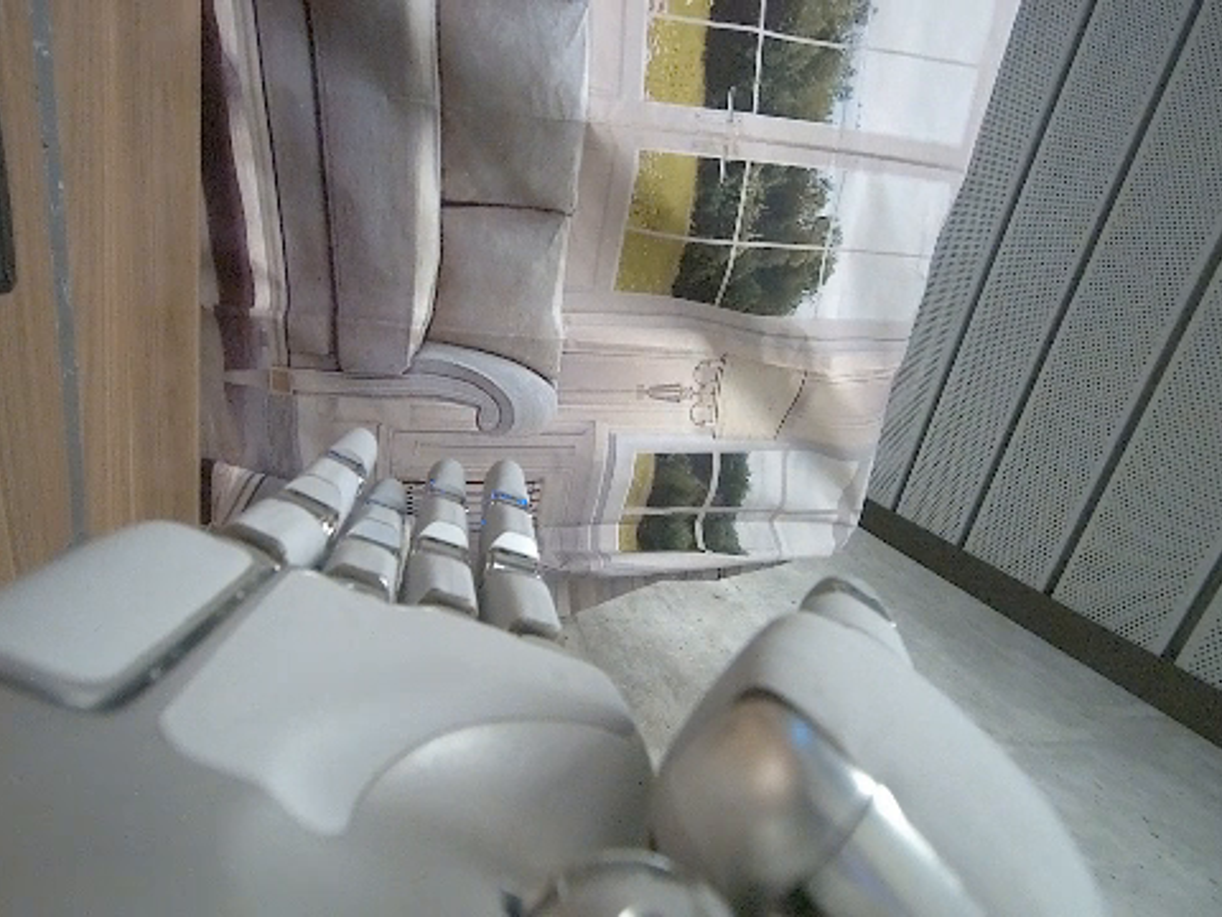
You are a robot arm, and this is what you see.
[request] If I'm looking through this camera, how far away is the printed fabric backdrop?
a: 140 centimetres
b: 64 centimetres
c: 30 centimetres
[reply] b
